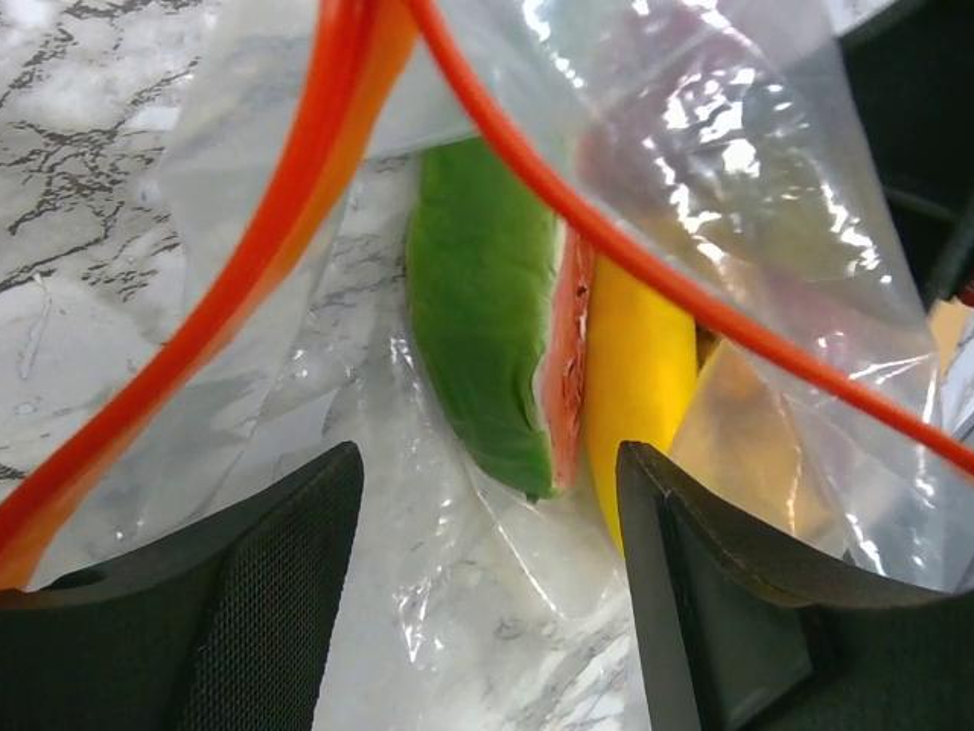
Question: Pushing the yellow banana rightward: does that bring it nearer the image centre?
(A) yes
(B) no
Answer: B

Question: For a person standing where the camera is and facing the same way, which hand, right or left, is nearer to the yellow banana?
(A) left
(B) right
Answer: B

